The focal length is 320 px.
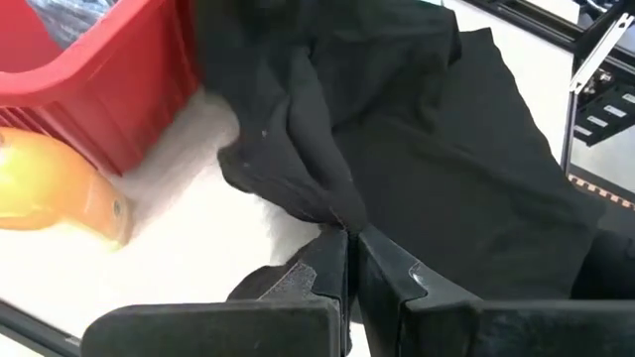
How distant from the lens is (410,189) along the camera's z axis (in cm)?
46.8

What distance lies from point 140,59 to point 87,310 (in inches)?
11.03

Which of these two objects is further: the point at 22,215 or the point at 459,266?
the point at 459,266

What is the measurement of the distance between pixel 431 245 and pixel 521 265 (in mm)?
137

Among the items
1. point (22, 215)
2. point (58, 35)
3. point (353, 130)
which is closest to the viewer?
point (22, 215)

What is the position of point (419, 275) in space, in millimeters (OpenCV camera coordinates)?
(21, 20, 68)

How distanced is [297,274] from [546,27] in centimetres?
87.3

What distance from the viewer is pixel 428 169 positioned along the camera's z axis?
48.6 cm

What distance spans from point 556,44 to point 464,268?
58.7 centimetres

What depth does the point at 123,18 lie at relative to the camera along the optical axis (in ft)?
0.807

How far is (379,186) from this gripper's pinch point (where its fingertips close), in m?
0.359

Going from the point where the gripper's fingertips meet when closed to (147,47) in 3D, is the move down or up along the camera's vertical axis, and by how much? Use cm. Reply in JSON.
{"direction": "up", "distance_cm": 14.8}

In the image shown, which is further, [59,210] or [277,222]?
[277,222]

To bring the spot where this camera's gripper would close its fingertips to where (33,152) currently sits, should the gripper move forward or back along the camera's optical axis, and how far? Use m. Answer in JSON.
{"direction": "forward", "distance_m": 0.120}

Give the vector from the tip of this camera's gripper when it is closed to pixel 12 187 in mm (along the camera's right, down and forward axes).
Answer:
(-224, -15, 111)

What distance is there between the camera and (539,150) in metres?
0.533

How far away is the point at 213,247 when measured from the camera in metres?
0.409

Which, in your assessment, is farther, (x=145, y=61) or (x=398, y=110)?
(x=398, y=110)

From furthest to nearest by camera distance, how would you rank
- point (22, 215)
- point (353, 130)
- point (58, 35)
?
point (353, 130) → point (58, 35) → point (22, 215)

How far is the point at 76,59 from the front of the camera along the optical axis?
0.222 meters

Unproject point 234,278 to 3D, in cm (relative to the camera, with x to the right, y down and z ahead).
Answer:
(-10.7, 12.0, 40.1)

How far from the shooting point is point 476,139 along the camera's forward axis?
1.702 feet

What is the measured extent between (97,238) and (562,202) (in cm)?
62.0

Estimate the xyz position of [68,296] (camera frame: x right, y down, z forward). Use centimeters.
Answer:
(-28.1, 12.7, 35.5)

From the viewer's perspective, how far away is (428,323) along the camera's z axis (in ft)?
0.156

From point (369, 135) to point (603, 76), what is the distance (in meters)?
0.589

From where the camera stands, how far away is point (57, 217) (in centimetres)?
25.4
